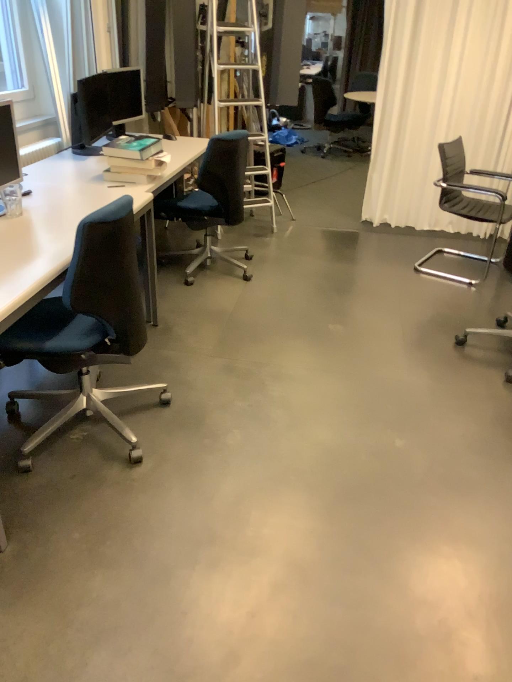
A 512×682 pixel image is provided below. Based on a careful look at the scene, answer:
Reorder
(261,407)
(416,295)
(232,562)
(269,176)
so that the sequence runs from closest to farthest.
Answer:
1. (232,562)
2. (261,407)
3. (416,295)
4. (269,176)

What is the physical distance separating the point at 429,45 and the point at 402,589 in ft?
13.1

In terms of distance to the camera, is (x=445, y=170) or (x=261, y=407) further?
(x=445, y=170)

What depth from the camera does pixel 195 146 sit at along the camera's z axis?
3586 mm

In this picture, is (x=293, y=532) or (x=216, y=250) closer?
(x=293, y=532)

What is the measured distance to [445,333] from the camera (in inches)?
125

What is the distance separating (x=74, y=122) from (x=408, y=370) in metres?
2.87

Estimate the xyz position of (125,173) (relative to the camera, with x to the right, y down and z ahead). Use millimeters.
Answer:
(-685, -848, 2982)

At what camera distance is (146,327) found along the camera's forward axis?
305cm

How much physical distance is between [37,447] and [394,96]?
148 inches

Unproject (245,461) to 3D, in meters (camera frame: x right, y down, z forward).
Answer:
(-0.04, 0.49, 2.17)

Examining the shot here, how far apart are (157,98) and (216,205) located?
125 centimetres

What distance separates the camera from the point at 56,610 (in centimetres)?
159

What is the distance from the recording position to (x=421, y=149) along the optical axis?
4574 millimetres

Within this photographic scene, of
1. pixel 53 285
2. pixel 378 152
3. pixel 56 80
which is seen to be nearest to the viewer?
pixel 53 285

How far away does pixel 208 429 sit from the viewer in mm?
2332

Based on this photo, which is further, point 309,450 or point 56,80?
point 56,80

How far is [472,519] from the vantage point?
76.3 inches

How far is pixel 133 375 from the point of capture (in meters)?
2.64

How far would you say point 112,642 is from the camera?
4.95ft

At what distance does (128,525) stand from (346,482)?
2.60 ft

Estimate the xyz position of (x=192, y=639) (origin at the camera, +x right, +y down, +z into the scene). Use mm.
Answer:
(-170, 828, 1526)

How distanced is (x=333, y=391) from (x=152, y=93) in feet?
9.23
